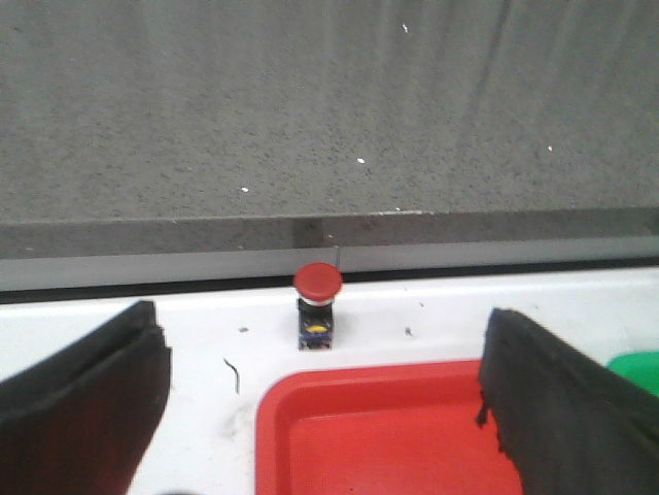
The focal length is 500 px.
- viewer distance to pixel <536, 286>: 0.52 m.
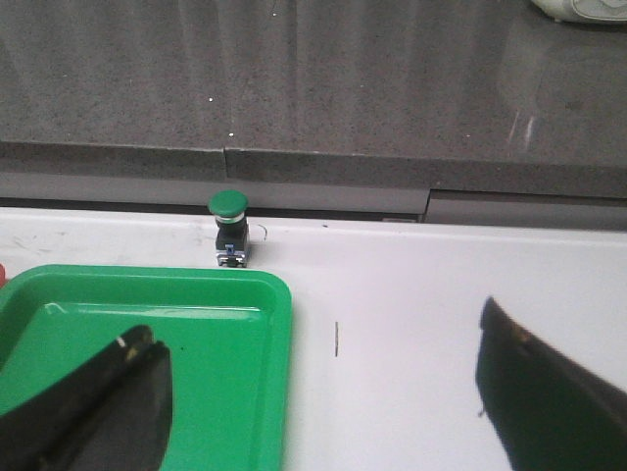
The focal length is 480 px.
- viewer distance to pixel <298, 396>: 0.40 m.
